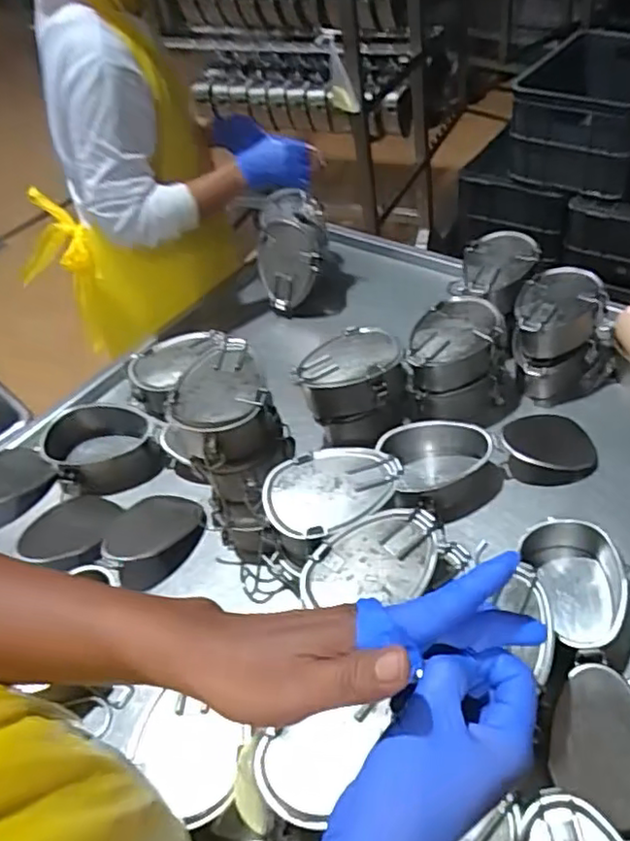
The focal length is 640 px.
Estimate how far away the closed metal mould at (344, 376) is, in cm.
95.9
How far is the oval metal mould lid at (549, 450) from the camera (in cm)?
95.3
